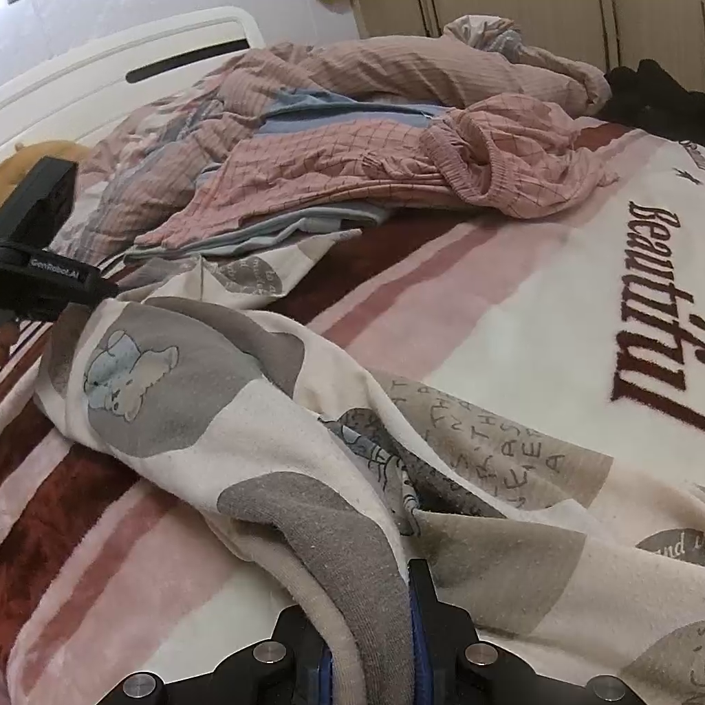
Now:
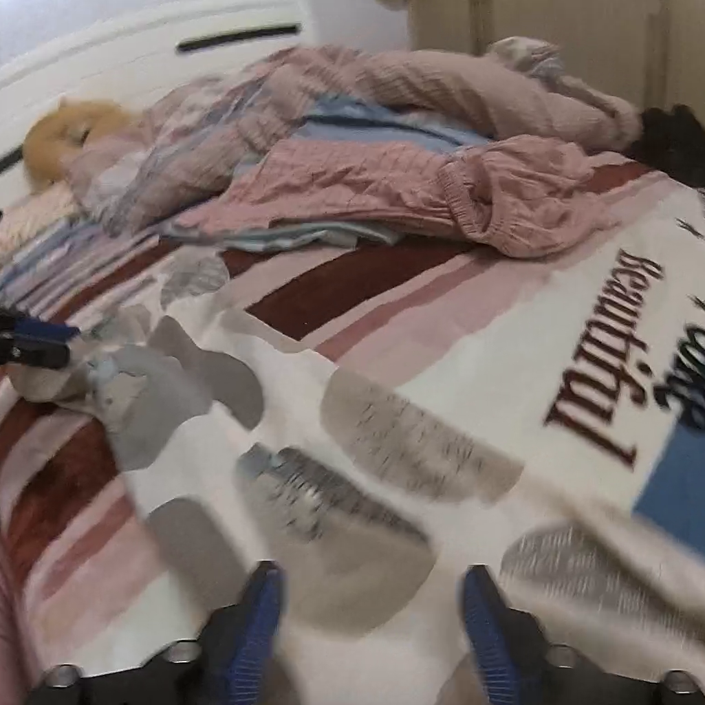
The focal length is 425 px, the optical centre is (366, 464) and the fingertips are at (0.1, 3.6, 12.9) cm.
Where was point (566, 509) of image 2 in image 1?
[673, 509]
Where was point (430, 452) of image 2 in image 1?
[490, 451]
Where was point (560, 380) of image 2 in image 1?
[615, 345]
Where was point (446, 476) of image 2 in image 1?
[524, 478]
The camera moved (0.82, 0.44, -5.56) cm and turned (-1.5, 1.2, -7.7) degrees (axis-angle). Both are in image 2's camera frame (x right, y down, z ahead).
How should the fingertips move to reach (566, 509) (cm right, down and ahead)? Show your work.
Match in image 1: (673, 509)
Lens distortion: too large to triangulate
Depth by eye ≈ 17.2 cm
Right of the camera ≈ 8.8 cm
Down from the camera ≈ 2.0 cm
From the fingertips = (right, down, depth) - fingertips = (8.8, 2.0, 17.2) - (0.1, 3.6, 12.9) = (8.7, -1.6, 4.3) cm
If I closed now, would that point be between the fingertips? no
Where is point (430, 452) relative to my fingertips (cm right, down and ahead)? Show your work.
Match in image 1: (490, 451)
Lens distortion: small
Corrected for the turn = (490, 451) rotated by (1.5, -1.2, 7.7) degrees = (482, 456)
Shift in x = 482 - 430 = 52 px
Pixels from centre = 482 - 366 = 116 px
Depth = (focal length * move right - pixels from centre * move ahead) / shift = (425 * 0.82 - 116 * (-5.56)) / 52 = (348.5 - (-644.96)) / 52 = 993.46 / 52 = 19.1 cm
Right of the camera = (x - centre x) * depth / focal length = (430 - 366) * 19.1 / 425 = 2.9 cm
Down from the camera = (y - centre y) * depth / focal length = (452 - 464) * 19.1 / 425 = -0.5 cm
From the fingertips = (right, down, depth) - fingertips = (2.9, -0.5, 19.1) - (0.1, 3.6, 12.9) = (2.8, -4.1, 6.2) cm
If I closed now, would that point be between the fingertips? no
